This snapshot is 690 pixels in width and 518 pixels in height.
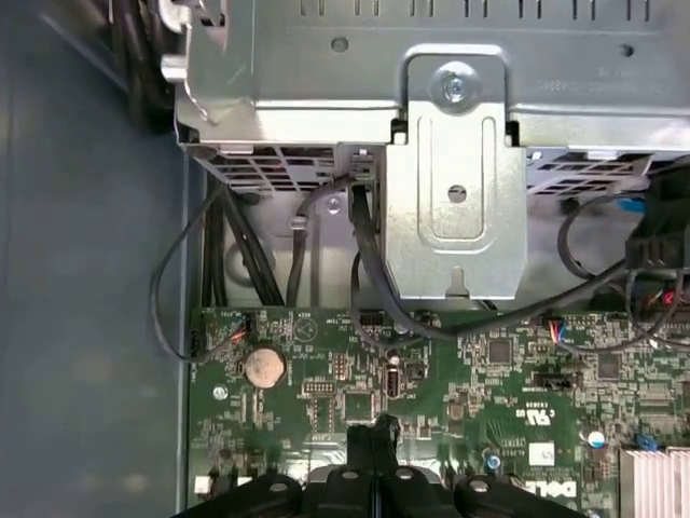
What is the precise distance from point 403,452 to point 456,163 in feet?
0.504

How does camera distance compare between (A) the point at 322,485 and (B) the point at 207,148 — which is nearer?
(A) the point at 322,485

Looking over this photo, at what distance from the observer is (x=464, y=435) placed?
0.733 ft

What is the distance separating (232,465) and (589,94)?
0.757ft

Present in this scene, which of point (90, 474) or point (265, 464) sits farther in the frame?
point (265, 464)

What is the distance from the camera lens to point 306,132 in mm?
147

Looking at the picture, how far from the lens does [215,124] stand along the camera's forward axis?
146mm

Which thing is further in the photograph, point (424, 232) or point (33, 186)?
point (424, 232)

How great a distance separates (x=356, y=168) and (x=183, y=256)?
0.338 feet

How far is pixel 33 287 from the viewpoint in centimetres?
11.5

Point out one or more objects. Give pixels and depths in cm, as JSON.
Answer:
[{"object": "metal drive cage", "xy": [453, 162], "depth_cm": 14.5}]

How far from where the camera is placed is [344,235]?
0.240 metres

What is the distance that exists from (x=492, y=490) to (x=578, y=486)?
0.519 feet

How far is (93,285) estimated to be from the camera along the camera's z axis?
0.469 feet

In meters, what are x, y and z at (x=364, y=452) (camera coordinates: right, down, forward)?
(0.007, 0.058, 0.132)

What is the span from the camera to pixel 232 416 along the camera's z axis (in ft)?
0.733

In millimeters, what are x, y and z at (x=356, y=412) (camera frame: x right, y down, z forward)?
(7, 77, 224)

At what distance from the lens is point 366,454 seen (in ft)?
0.428
